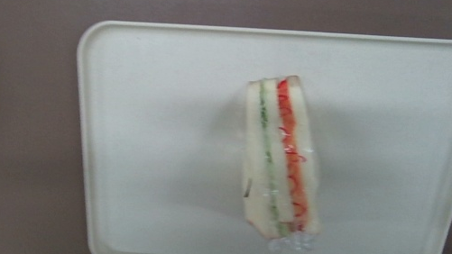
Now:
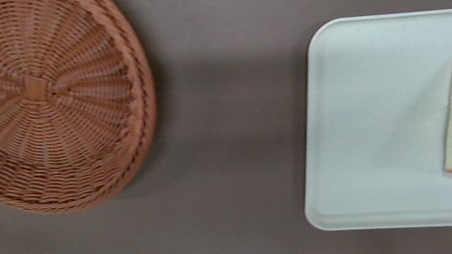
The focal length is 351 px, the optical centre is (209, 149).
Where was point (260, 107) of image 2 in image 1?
[35, 114]
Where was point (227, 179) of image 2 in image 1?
[4, 195]
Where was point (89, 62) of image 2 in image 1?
out of view
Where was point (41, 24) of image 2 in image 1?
out of view
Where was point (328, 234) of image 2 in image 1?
out of view
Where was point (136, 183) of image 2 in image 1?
out of view
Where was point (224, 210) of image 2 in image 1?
[3, 231]
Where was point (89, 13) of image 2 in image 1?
out of view
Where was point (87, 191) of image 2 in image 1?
out of view
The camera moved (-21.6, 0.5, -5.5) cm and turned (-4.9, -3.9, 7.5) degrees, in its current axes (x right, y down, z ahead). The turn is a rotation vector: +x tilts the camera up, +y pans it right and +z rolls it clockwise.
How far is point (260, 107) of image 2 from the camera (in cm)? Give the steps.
Match in image 1: (35, 114)
Lens distortion: small
Corrected for the turn = (35, 114) rotated by (4.9, 3.9, -7.5) degrees = (57, 106)
Shift in x = 57 − 260 = -203 px
Pixels from centre = 57 − 209 = -152 px
Depth = (focal length × move right − pixels from centre × move ahead) / shift = (351 × (-21.6) − (-152) × (-5.5)) / (-203) = (-7581.6 − 836) / (-203) = -8417.6 / (-203) = 41.5 cm
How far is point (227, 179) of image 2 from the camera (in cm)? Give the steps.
Match in image 1: (4, 195)
Lens distortion: small
Corrected for the turn = (4, 195) rotated by (4.9, 3.9, -7.5) degrees = (42, 187)
Shift in x = 42 − 227 = -185 px
Pixels from centre = 42 − 209 = -167 px
Depth = (focal length × move right − pixels from centre × move ahead) / shift = (351 × (-21.6) − (-167) × (-5.5)) / (-185) = (-7581.6 − 918.5) / (-185) = -8500.1 / (-185) = 45.9 cm
